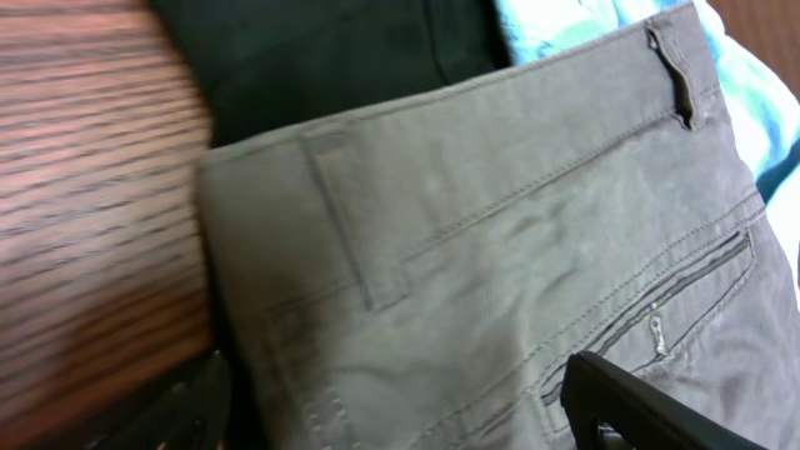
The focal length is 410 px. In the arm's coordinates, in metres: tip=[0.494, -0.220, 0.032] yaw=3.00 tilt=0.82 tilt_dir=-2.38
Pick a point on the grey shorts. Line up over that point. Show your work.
Grey shorts: at (481, 226)
Spot straight below the gripper: (381, 368)
Error right in the image ≈ 0.029 m
Error up in the image ≈ 0.037 m
Image right, in the arm's axes = (cos(yaw), sin(yaw)) = (cos(3.00), sin(3.00)) = (-0.990, 0.141)
Image up, in the arm's axes = (-sin(yaw), cos(yaw)) = (-0.141, -0.990)
Move = error right × image right + error up × image up = 0.029 × (-0.990, 0.141) + 0.037 × (-0.141, -0.990) = (-0.034, -0.033) m
Target = tip + move = (0.494, -0.220) + (-0.034, -0.033) = (0.460, -0.253) m
Distance to move = √((-0.034)² + (-0.033)²) = 0.047 m
Already lined up (within 0.02 m)? 0.047 ≥ 0.02, so no
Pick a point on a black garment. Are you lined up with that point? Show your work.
Black garment: at (298, 60)
Spot straight below the gripper: (381, 368)
Error right in the image ≈ -0.023 m
Error up in the image ≈ 0.078 m
Image right, in the arm's axes = (cos(yaw), sin(yaw)) = (cos(3.00), sin(3.00)) = (-0.990, 0.141)
Image up, in the arm's axes = (-sin(yaw), cos(yaw)) = (-0.141, -0.990)
Move = error right × image right + error up × image up = -0.023 × (-0.990, 0.141) + 0.078 × (-0.141, -0.990) = (0.012, -0.080) m
Target = tip + move = (0.494, -0.220) + (0.012, -0.080) = (0.506, -0.300) m
Distance to move = √(0.012² + (-0.080)²) = 0.081 m
Lined up (within 0.02 m)? 0.081 ≥ 0.02, so no
